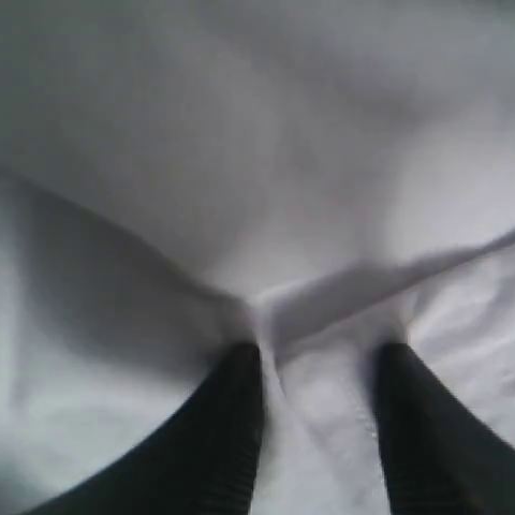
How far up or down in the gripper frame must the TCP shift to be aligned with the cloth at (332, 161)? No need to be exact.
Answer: Offset is 5 cm up.
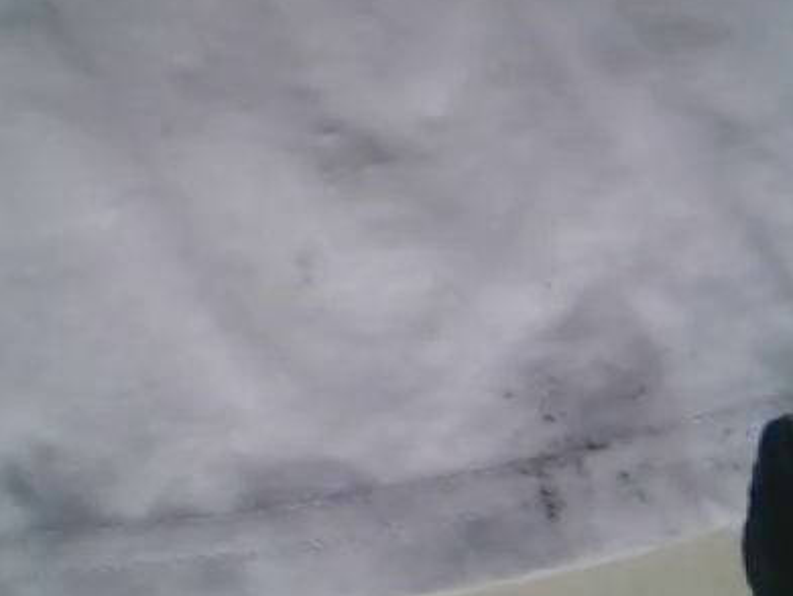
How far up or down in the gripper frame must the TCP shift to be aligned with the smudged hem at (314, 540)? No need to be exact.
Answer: Offset is 5 cm down.
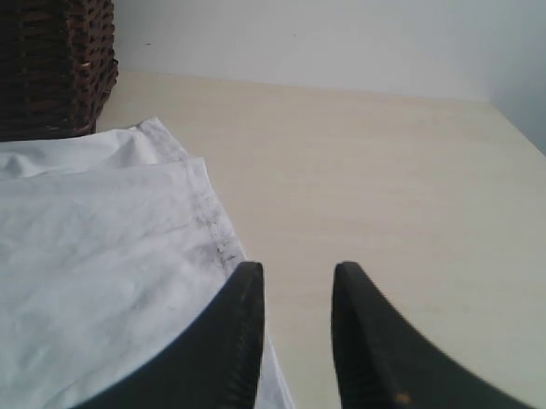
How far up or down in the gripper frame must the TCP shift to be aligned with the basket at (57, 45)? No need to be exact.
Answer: Offset is 3 cm up.
